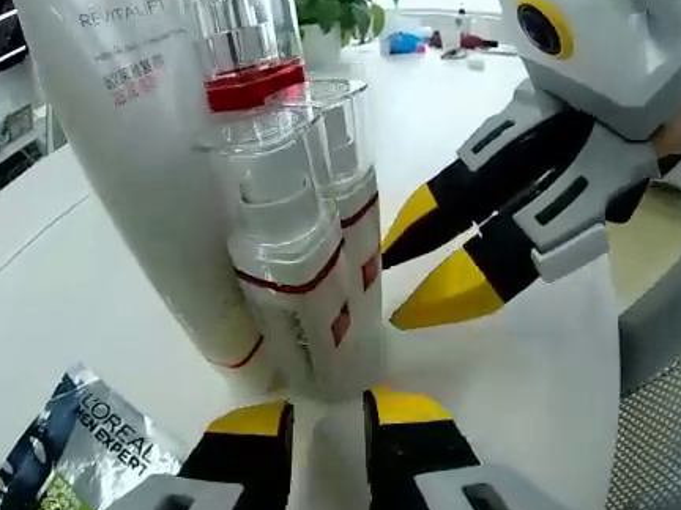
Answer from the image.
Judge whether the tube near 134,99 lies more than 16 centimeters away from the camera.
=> no
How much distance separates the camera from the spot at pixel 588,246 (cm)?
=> roughly 9.3 centimeters
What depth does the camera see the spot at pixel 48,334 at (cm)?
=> roughly 18.2 centimeters
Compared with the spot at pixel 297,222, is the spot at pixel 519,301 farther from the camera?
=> yes
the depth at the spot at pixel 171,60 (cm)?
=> roughly 7.4 centimeters
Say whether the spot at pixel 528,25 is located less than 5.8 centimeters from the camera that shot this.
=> no
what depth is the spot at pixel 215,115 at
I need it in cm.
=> roughly 9.7 centimeters
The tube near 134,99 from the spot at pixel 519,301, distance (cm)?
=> roughly 20.5 centimeters
